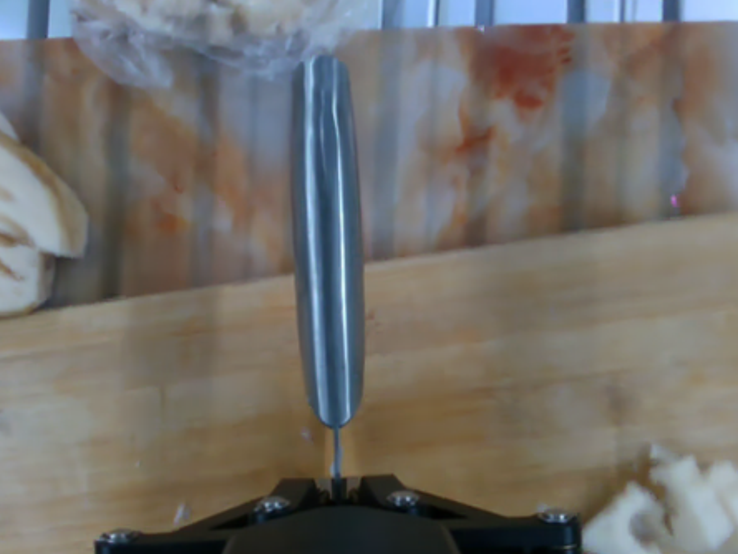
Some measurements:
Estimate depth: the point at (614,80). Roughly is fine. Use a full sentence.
The camera is separated from the point at (614,80) by 33 centimetres.

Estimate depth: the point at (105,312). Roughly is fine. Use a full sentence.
The camera is separated from the point at (105,312) by 31 centimetres.

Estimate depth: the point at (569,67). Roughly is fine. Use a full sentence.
The camera is separated from the point at (569,67) by 33 centimetres.

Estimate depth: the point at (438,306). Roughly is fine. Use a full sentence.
The camera is separated from the point at (438,306) by 31 centimetres.

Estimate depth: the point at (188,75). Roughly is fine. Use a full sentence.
The camera is separated from the point at (188,75) by 34 centimetres.

